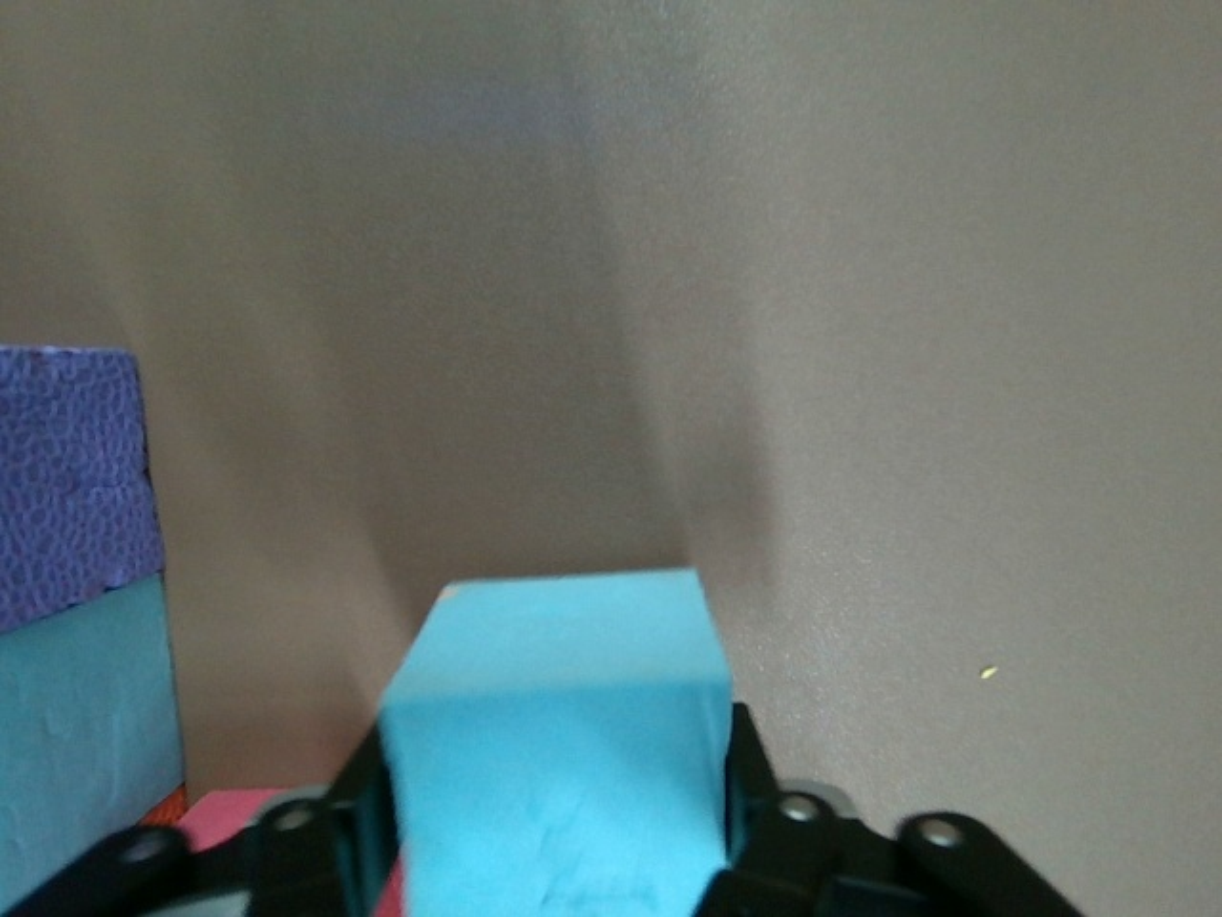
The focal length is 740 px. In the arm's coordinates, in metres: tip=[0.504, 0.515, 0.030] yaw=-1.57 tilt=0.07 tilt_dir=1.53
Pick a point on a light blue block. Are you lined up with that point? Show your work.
Light blue block: pixel (558, 736)
Spot straight below the gripper: (566, 730)
Offset right in the picture ≈ 0.003 m
Offset up in the picture ≈ 0.012 m
Picture right, in the arm's axes = (cos(yaw), sin(yaw)) = (cos(-1.57), sin(-1.57)) = (0.001, -1.000)
Picture up, in the arm's axes = (-sin(yaw), cos(yaw)) = (1.000, 0.001)
Move = offset right × picture right + offset up × picture up = 0.003 × (0.001, -1.000) + 0.012 × (1.000, 0.001) = (0.012, -0.003) m
Goal = tip + move = (0.504, 0.515) + (0.012, -0.003) = (0.516, 0.512) m
Length of the move = √(0.012² + (-0.003)²) = 0.012 m
Lined up (within 0.02 m)? 0.012 < 0.02, so yes
